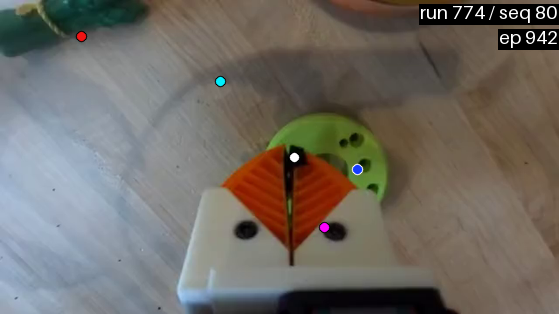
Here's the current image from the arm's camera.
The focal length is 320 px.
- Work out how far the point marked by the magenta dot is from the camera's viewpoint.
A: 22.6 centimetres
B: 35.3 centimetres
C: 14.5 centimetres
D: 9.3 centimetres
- C
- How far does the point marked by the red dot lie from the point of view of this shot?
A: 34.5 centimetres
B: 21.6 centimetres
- B
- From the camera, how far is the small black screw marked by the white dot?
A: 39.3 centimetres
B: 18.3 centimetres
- B
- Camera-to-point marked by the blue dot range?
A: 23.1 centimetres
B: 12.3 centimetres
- A
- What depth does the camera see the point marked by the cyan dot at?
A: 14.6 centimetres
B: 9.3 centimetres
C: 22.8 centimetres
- C
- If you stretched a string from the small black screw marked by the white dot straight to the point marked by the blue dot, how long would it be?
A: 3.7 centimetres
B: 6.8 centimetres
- B
